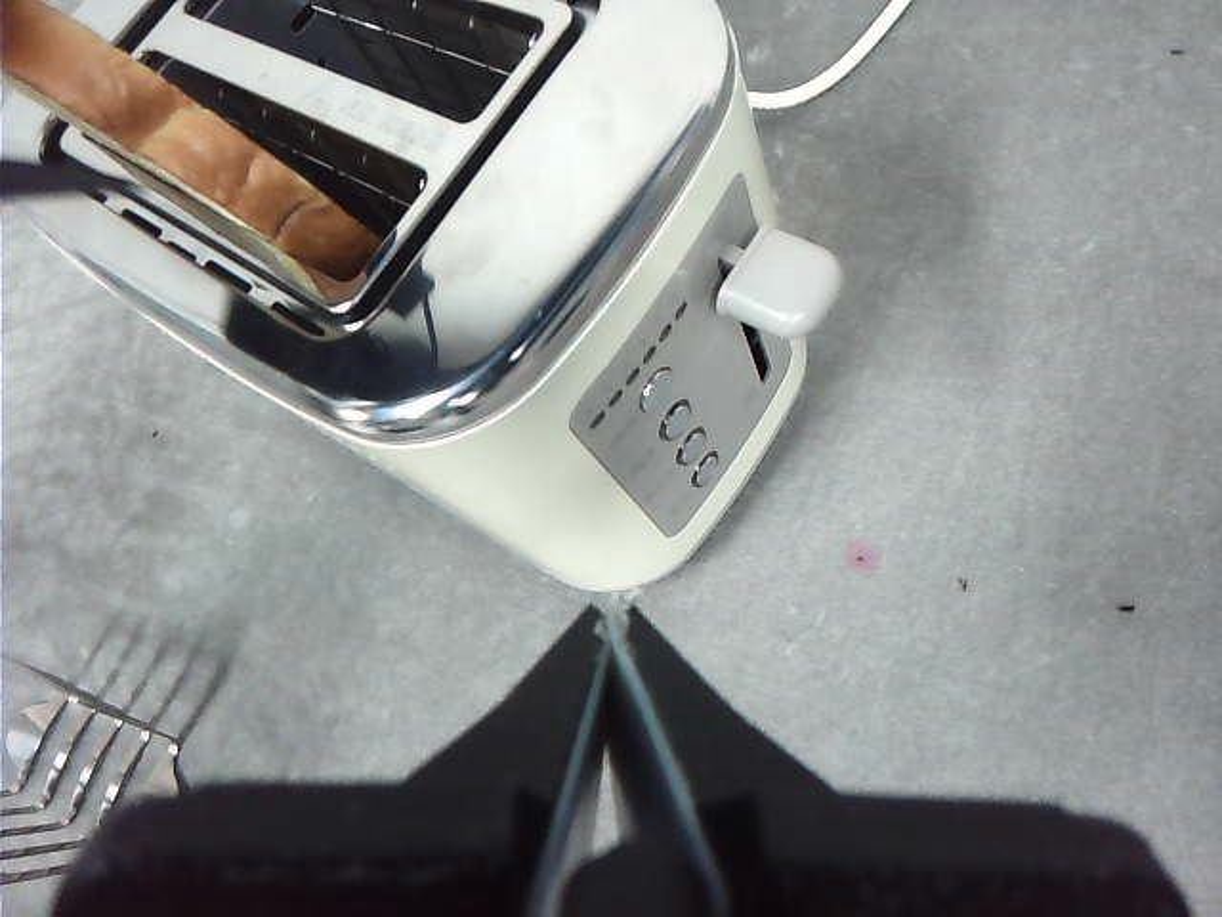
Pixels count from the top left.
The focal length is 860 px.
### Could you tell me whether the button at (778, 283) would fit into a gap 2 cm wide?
No.

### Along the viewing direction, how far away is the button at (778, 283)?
Approximately 23.9 cm.

